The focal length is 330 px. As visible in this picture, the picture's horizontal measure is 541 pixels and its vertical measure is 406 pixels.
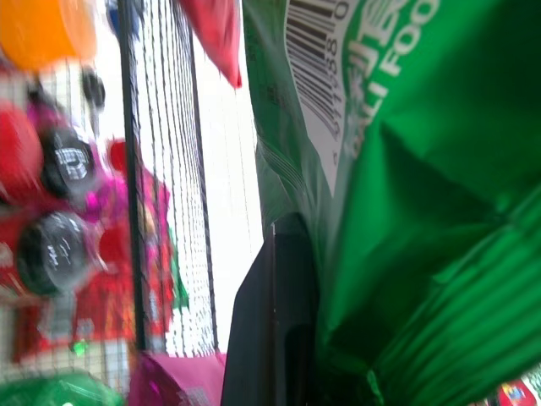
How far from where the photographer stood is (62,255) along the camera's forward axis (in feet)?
0.69

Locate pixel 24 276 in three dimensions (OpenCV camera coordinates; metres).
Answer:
(-0.147, 0.044, 0.200)

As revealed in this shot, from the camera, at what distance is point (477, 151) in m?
0.05

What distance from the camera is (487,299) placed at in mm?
48

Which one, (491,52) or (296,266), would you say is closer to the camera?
(491,52)

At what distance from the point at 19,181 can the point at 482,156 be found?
0.827 feet

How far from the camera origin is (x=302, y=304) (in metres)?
0.06

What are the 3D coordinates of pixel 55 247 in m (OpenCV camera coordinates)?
(-0.133, 0.028, 0.207)

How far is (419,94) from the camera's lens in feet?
0.15

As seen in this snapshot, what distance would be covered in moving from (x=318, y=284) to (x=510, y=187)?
3.6 cm

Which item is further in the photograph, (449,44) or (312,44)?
(312,44)

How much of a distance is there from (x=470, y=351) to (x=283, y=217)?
48mm

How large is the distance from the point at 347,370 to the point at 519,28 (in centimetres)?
5.9

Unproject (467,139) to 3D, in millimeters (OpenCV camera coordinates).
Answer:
(28, -9, 46)

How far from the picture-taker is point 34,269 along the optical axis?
0.20 meters

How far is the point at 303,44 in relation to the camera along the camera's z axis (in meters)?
0.07

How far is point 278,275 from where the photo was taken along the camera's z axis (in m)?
0.07

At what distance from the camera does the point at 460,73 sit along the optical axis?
45 millimetres

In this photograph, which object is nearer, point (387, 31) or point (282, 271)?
point (387, 31)

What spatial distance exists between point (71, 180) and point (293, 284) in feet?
0.73
